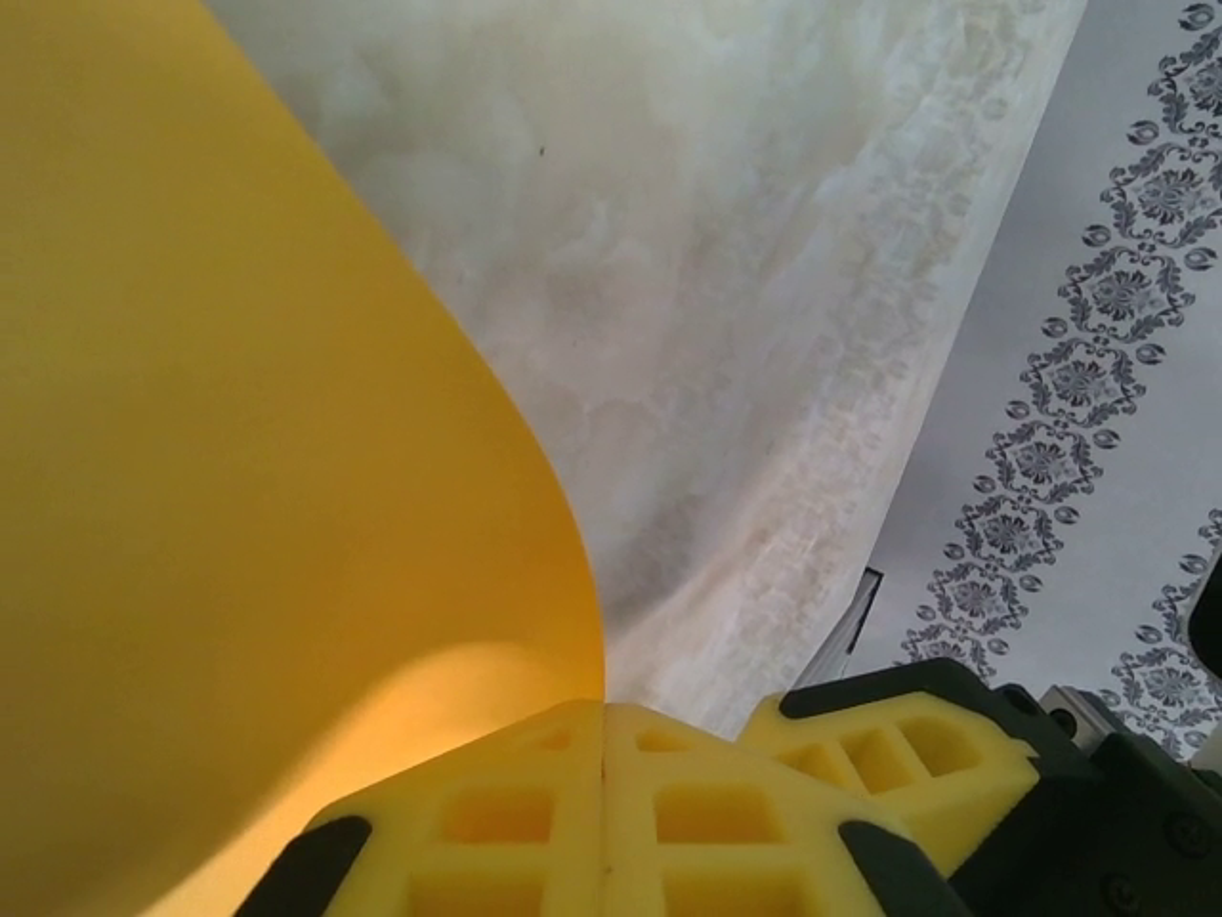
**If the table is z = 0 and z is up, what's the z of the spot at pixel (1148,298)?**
8.4 centimeters

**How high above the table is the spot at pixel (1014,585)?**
9.0 centimeters

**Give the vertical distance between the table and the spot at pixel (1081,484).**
9.9 centimeters

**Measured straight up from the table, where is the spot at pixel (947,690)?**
6.2 centimeters

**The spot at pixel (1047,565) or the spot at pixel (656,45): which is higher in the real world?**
the spot at pixel (1047,565)

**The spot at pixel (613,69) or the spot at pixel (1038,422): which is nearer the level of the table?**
the spot at pixel (613,69)

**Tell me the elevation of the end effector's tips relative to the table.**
2.9 centimeters

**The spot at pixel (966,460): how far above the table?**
2.6 centimeters

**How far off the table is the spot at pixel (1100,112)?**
1.8 centimeters

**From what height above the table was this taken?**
5.7 centimeters

